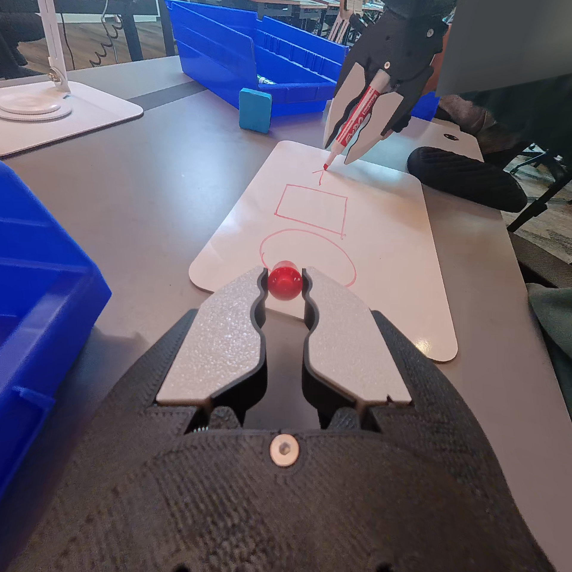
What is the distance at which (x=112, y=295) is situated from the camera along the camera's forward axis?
17.7 centimetres

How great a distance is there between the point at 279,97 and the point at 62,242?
1.440 feet

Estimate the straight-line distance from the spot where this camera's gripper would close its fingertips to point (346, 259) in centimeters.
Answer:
11.5

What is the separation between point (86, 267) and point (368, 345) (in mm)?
145

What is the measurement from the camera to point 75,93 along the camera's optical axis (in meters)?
0.36

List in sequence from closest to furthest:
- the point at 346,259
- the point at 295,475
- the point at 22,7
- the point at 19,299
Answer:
the point at 295,475 → the point at 19,299 → the point at 346,259 → the point at 22,7

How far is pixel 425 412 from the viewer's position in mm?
61

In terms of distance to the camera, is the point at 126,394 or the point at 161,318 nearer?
the point at 126,394

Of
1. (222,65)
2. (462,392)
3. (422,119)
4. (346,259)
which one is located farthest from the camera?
(422,119)

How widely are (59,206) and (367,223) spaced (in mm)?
313

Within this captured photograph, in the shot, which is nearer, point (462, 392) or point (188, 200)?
point (462, 392)

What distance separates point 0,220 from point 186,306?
3.98 inches

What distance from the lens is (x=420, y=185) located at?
369 millimetres

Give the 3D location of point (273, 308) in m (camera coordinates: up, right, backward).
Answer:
(-0.018, -0.010, -0.190)

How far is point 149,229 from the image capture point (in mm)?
223

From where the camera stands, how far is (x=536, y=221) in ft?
6.44

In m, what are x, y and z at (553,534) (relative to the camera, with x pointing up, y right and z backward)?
(-0.137, 0.147, -0.132)

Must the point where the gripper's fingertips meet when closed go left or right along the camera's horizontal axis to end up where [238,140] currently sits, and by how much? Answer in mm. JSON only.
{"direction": "left", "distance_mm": 72}

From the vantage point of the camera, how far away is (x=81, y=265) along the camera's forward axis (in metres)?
0.13

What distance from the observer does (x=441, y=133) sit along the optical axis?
55.9 cm

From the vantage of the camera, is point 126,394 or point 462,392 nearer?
point 126,394

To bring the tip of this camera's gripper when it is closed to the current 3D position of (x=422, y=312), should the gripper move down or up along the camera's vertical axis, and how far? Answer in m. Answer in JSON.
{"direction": "down", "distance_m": 0.032}

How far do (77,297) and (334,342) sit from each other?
0.425ft

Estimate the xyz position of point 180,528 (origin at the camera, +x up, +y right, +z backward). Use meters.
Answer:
(-0.040, -0.018, -0.040)

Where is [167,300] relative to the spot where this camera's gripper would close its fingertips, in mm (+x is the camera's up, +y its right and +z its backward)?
(-20, -89, -38)

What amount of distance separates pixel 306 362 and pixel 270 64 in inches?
29.03

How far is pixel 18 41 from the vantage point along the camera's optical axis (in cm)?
147.4
